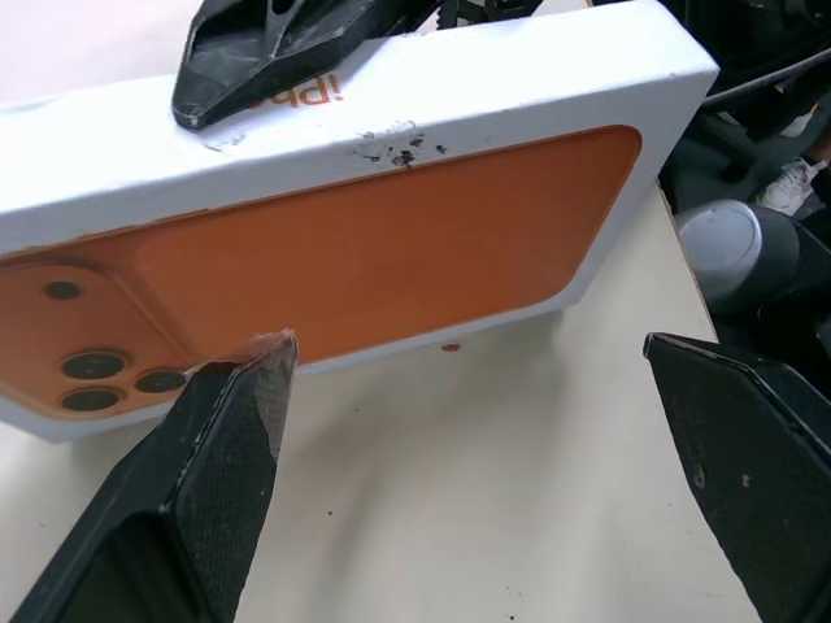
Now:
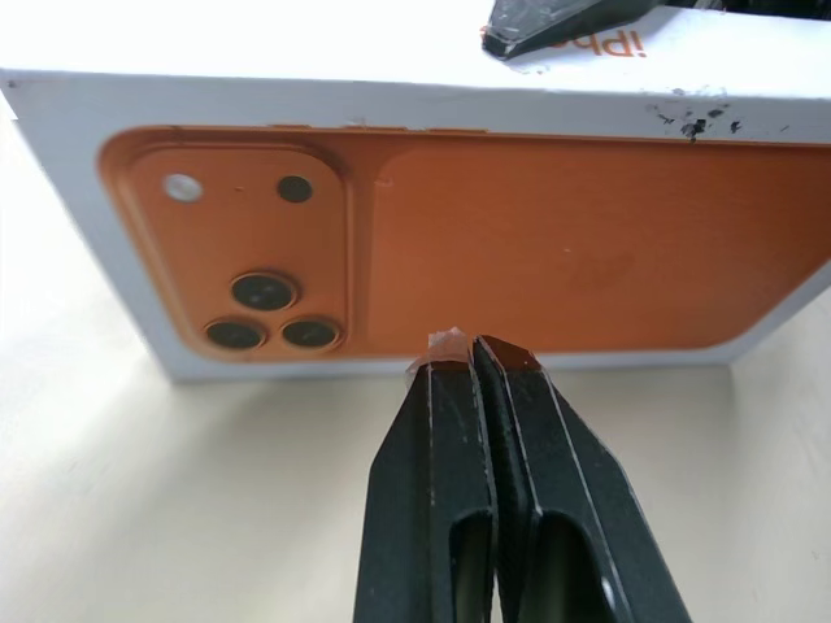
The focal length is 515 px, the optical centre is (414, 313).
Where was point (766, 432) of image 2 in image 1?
[654, 404]
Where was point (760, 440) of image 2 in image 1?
[649, 411]
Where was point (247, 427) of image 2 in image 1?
hidden
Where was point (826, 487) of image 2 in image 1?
hidden
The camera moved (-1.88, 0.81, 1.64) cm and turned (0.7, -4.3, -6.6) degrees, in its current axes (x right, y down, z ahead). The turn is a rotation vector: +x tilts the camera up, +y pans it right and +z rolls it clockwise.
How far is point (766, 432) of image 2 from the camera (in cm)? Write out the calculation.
Match in image 1: (654, 404)
Lens distortion: small
With the camera's turn undone = (654, 404) rotated by (-0.7, 4.3, 6.6) degrees = (690, 445)
Shift in x = 690 - 766 = -76 px
Pixels from centre = 690 - 414 = 276 px
Depth = (focal length * move right - pixels from centre * move ahead) / shift = (515 * (-1.88) - 276 * 1.64) / (-76) = (-968.2 - 452.64) / (-76) = -1420.84 / (-76) = 18.7 cm
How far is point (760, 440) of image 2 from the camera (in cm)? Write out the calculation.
Match in image 1: (649, 411)
Lens distortion: small
With the camera's turn undone = (649, 411) rotated by (-0.7, 4.3, 6.6) degrees = (684, 451)
Shift in x = 684 - 760 = -76 px
Pixels from centre = 684 - 414 = 270 px
Depth = (focal length * move right - pixels from centre * move ahead) / shift = (515 * (-1.88) - 270 * 1.64) / (-76) = (-968.2 - 442.8) / (-76) = -1411 / (-76) = 18.6 cm
